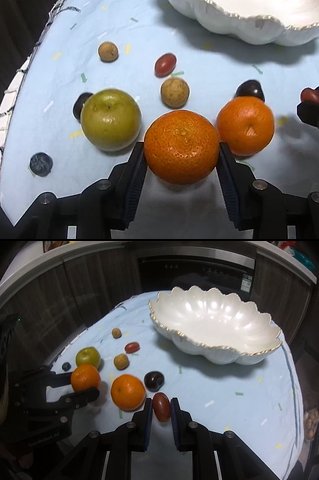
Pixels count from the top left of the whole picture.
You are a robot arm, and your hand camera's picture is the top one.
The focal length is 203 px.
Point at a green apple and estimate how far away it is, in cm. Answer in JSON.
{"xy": [110, 120], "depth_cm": 13.2}
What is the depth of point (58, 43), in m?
0.234
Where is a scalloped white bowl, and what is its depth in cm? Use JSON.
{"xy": [248, 17], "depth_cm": 16.9}
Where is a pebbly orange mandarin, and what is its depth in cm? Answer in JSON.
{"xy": [182, 147], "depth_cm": 9.9}
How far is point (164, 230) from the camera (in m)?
0.121
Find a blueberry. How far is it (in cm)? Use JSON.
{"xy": [41, 164], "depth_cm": 13.5}
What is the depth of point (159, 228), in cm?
12.2
